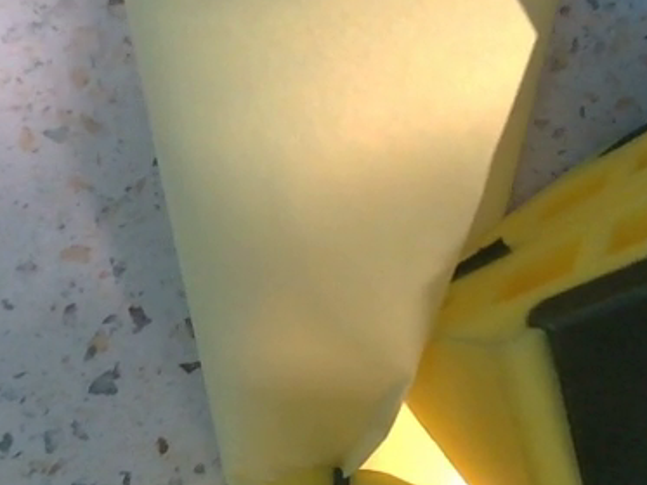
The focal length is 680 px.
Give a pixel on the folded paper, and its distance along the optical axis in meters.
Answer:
[316, 158], 0.090 meters

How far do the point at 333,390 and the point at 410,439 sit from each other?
17 millimetres

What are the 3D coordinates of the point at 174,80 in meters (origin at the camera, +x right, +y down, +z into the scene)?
(-0.019, -0.020, 0.085)

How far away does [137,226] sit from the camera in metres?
0.089

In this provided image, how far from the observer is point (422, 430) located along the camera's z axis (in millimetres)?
101

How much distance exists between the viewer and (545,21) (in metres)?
0.101

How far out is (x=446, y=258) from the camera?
0.098 m

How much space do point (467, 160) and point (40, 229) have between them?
59 millimetres

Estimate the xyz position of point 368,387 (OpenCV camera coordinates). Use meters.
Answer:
(0.006, 0.020, 0.093)

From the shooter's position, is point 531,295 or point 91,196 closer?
point 531,295

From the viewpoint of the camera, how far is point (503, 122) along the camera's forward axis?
10.0 centimetres

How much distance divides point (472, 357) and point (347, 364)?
0.091 ft

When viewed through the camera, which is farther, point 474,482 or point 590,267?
point 474,482

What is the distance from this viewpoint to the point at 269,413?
3.55 inches

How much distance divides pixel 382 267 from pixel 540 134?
0.104ft

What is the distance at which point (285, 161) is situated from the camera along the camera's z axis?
0.089m

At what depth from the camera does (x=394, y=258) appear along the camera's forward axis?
0.311 ft
